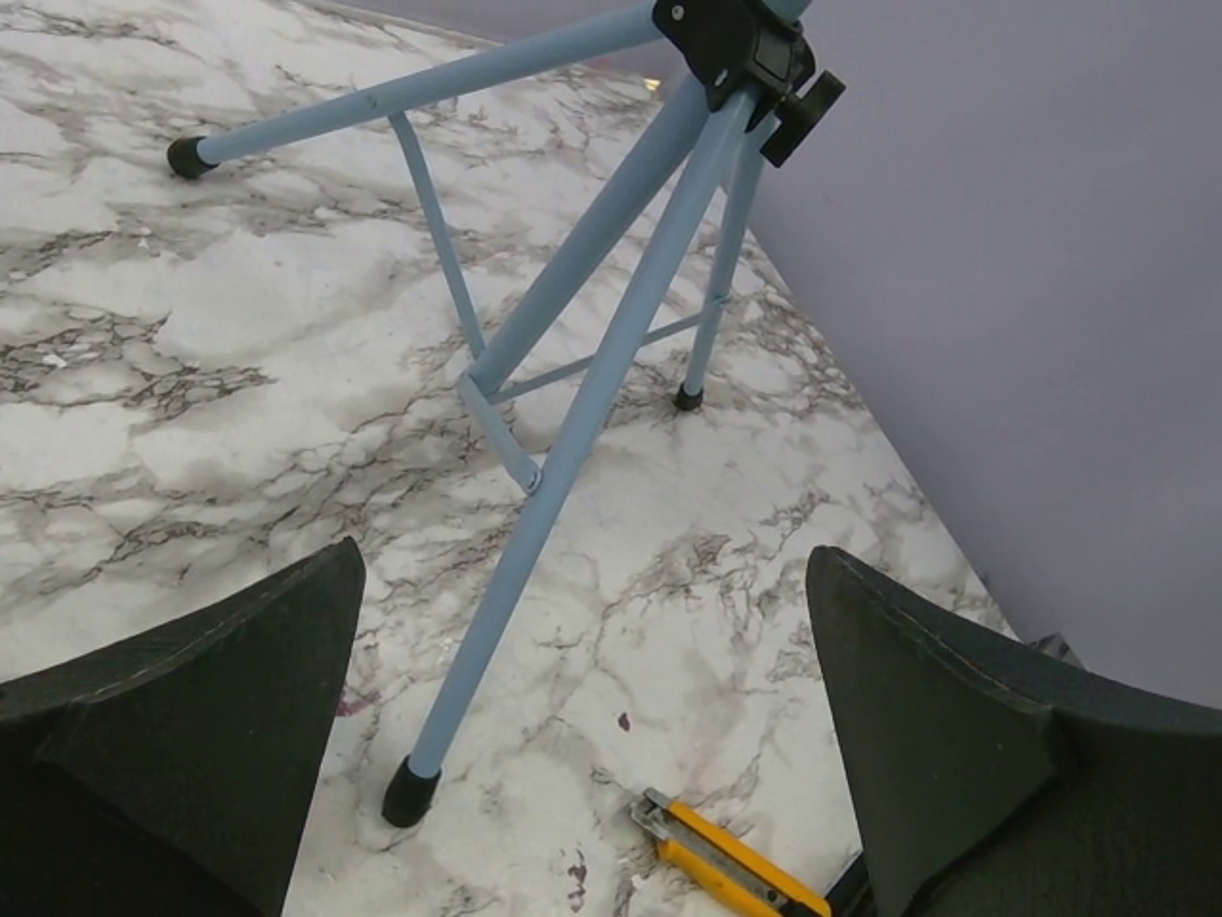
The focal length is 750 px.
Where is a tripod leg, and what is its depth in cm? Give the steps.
Pixel: (413, 788)
Opposite edges: (395, 824), (740, 94)
Span in pixels = √((740 - 395)² + (824 - 94)²) = 807 px
Physical span ≈ 30.5 cm
Depth = focal length × physical span / span in pixels = 750 × 30.5 / 807 = 28.3 cm
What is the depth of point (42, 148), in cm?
37.5
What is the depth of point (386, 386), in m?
0.424
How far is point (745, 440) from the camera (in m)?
0.600
